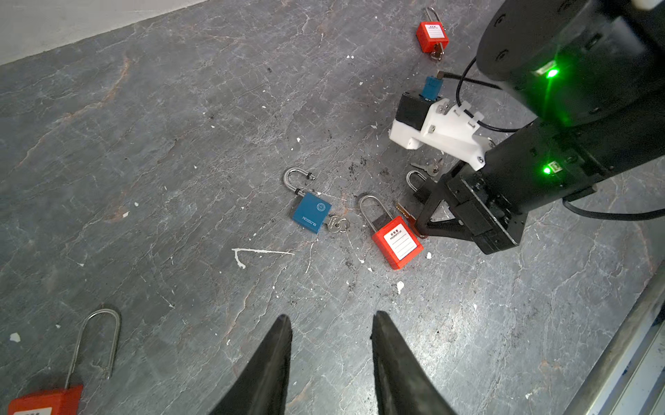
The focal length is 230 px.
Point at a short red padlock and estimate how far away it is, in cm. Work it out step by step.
Position in the image: (398, 244)
Edge pixels: (372, 239), (402, 218)
Size in pixels = √((402 - 372)² + (239 - 218)²) = 37 px
Actual size ≈ 4.2 cm
Depth = focal length · actual size / size in pixels = 230 · 4.2 / 37 = 26.1 cm
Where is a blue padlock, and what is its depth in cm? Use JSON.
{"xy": [312, 209], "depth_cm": 27.3}
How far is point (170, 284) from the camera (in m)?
0.24
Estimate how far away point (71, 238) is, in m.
0.25
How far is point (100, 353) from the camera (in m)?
0.22
